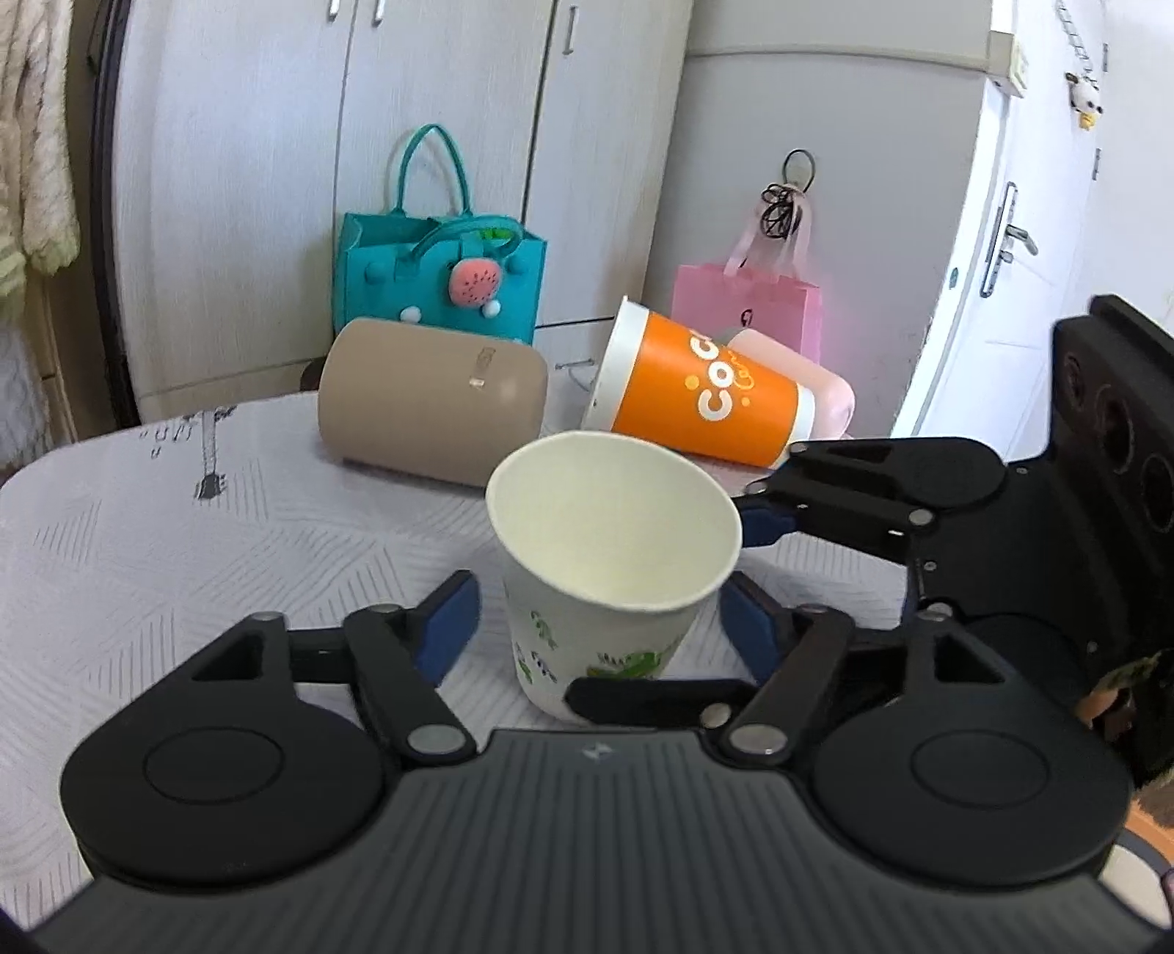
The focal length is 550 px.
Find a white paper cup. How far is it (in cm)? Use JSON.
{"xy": [617, 534], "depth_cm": 17.9}
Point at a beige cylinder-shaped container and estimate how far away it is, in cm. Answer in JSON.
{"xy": [430, 402], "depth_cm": 23.8}
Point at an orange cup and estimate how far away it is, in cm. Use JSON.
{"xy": [674, 389], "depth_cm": 30.8}
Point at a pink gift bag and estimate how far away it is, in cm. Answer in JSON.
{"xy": [768, 299], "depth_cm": 88.2}
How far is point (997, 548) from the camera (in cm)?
12.3
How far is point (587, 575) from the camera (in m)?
0.182
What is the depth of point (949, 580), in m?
0.123
